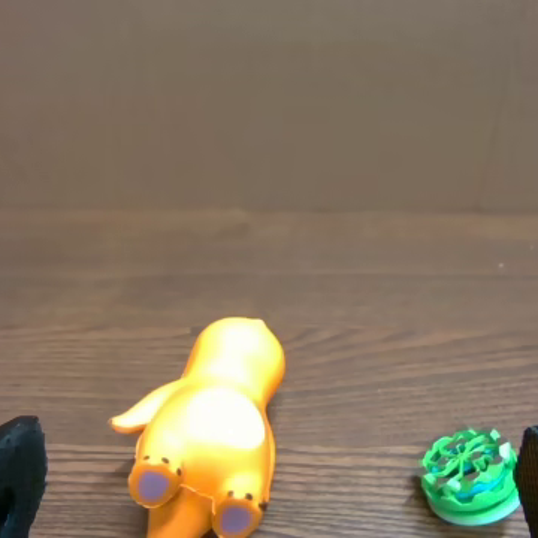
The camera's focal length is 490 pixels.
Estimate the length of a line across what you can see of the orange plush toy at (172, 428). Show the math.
Physical size ≈ 8.0 cm
Edges: (114, 428), (269, 428)
Size in the image = 269 − 114 = 155 px
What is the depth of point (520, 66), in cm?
52.1
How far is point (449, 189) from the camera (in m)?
0.595
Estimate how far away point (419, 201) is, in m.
0.603
